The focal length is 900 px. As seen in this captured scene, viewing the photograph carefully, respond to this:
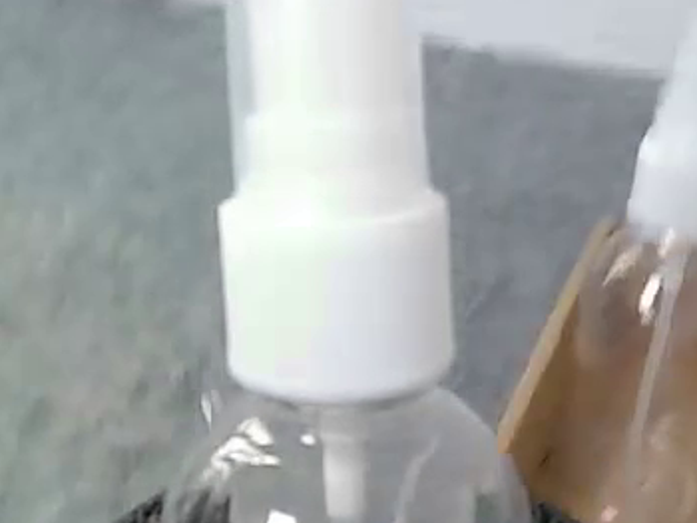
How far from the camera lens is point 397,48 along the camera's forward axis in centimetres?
8.8

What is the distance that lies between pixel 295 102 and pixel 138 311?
249 millimetres

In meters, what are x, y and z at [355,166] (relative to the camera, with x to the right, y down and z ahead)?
(0.001, -0.009, 0.086)

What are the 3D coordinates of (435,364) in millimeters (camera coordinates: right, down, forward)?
(9, 11, 93)

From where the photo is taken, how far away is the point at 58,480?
0.282m

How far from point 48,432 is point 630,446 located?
18.4 cm

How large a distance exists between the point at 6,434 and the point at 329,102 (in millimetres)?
248

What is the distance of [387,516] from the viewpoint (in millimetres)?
93

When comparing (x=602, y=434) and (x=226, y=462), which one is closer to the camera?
(x=226, y=462)

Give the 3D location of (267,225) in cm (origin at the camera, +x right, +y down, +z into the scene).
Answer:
(-0.8, -0.3, 8.8)

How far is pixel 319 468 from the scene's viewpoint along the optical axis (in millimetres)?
93

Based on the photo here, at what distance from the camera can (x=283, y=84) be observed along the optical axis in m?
0.086

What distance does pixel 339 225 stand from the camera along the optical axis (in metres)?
0.086

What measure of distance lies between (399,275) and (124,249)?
27.0 centimetres

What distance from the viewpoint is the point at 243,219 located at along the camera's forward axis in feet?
0.296

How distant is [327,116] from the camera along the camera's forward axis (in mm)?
86

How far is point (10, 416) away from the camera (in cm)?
30.1
